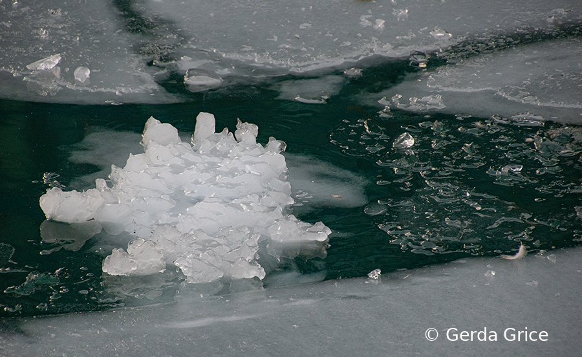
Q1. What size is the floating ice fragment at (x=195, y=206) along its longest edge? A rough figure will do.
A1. 0.8 m

